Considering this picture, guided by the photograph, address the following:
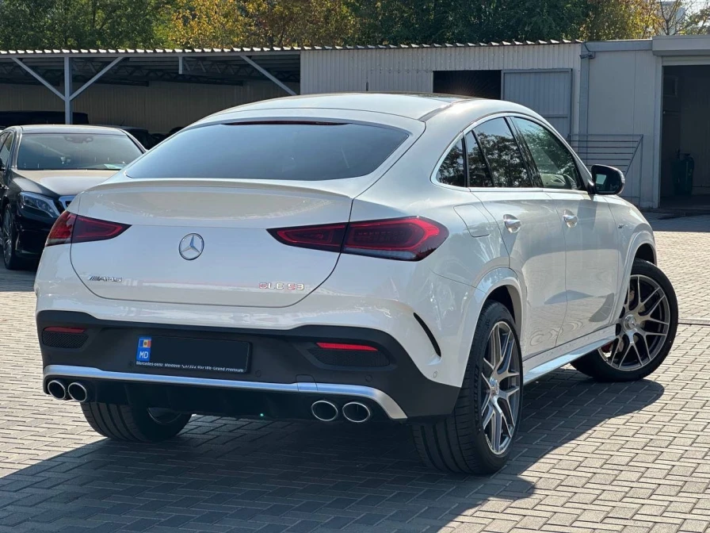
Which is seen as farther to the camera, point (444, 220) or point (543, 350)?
point (543, 350)

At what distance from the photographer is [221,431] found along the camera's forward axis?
5895mm

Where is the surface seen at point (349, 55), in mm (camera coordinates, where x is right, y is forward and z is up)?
(-151, 28812, 5344)

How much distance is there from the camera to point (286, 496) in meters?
4.71

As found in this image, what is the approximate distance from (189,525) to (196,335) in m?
0.73

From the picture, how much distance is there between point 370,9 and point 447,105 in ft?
135

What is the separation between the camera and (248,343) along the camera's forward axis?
441cm

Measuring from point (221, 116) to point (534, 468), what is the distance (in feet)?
7.27

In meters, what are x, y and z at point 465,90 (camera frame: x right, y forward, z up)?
(2.83, 29.02, 4.49)

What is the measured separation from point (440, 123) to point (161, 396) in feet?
5.71

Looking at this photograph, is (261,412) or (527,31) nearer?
(261,412)

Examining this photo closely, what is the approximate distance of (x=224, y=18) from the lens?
56.3 metres

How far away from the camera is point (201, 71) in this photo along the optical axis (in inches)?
1348

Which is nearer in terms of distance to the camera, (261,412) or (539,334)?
(261,412)

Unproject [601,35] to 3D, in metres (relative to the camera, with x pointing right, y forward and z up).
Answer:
(10.85, 50.03, 10.19)

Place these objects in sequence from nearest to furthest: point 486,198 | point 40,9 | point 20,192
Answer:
point 486,198, point 20,192, point 40,9

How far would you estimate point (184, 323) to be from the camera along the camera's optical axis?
4.48 meters

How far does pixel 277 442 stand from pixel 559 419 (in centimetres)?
157

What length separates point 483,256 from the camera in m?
4.84

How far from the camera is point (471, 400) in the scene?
15.4 feet

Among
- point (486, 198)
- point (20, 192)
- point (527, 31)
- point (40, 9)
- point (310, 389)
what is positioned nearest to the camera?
point (310, 389)

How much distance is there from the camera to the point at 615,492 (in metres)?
4.75

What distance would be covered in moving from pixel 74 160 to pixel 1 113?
711 inches
